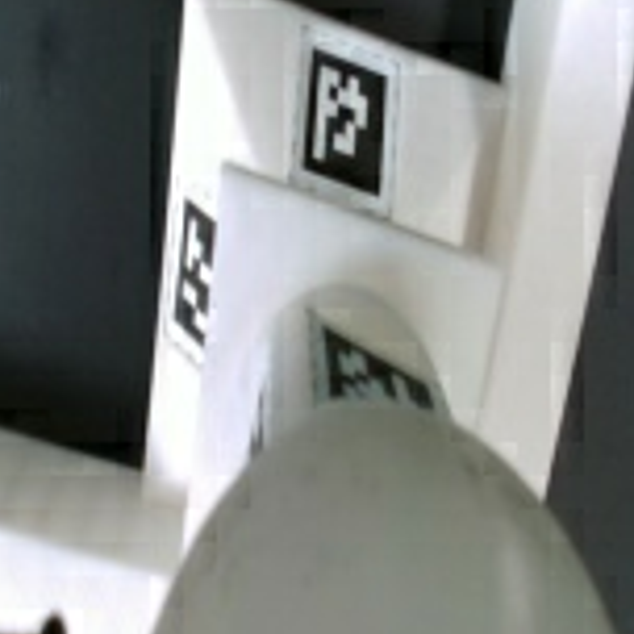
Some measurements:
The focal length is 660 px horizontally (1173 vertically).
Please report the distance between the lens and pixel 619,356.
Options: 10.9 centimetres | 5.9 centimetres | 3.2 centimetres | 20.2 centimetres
20.2 centimetres

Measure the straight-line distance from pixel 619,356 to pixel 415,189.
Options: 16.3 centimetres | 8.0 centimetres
8.0 centimetres

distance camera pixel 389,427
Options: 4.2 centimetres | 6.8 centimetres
6.8 centimetres

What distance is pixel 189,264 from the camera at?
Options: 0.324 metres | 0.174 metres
0.174 metres

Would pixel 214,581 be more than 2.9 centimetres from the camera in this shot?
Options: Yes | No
Yes

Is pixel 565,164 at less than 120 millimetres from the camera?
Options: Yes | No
No

